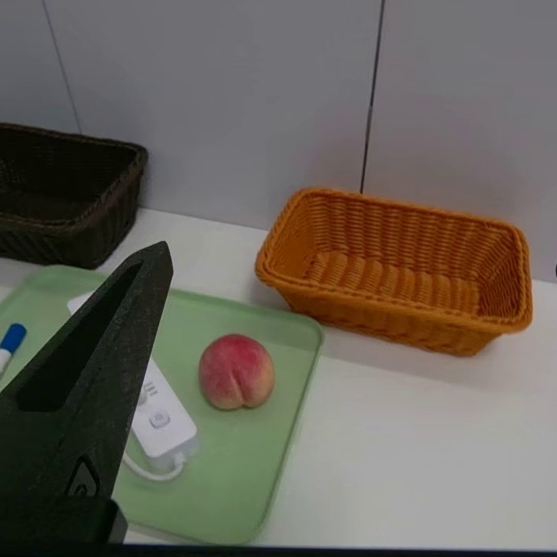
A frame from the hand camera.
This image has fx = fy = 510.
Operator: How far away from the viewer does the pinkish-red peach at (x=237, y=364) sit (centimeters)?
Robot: 45.7 centimeters
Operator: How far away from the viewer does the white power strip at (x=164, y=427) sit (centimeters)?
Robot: 44.8 centimeters
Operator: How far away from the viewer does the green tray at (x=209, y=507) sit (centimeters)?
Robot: 42.7 centimeters
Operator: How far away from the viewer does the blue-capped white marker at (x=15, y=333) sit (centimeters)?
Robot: 54.7 centimeters
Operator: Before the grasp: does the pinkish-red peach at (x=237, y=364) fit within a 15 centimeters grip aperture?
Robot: yes
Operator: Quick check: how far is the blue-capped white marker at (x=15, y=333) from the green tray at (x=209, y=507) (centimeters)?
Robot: 29.8 centimeters
